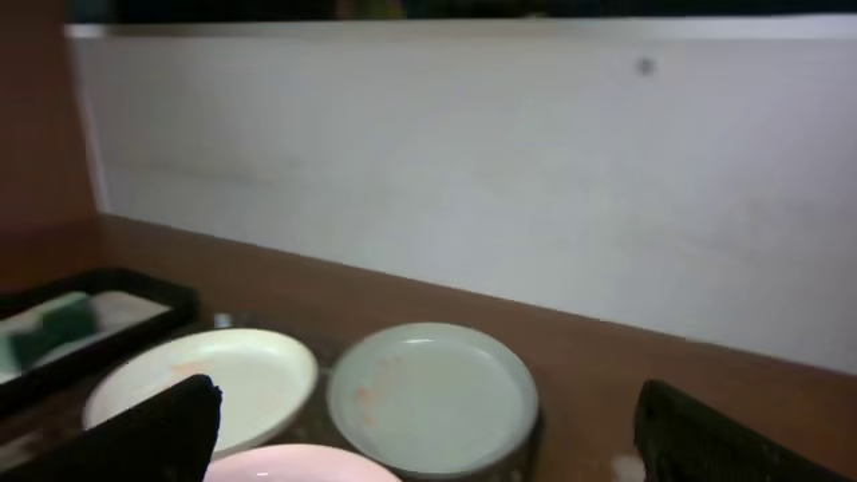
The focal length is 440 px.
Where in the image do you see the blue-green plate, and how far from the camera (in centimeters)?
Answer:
431,399, 42.1 centimeters
